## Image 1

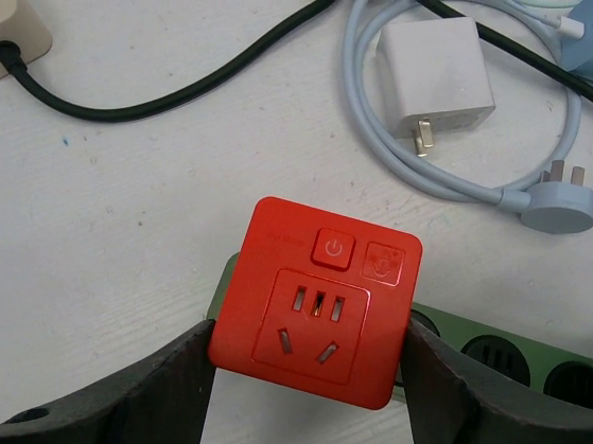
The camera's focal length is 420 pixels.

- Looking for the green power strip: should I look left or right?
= right
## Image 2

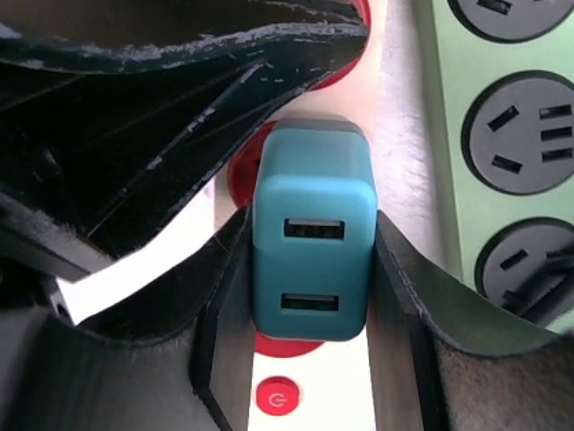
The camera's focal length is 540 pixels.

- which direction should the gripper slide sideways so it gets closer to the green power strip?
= right
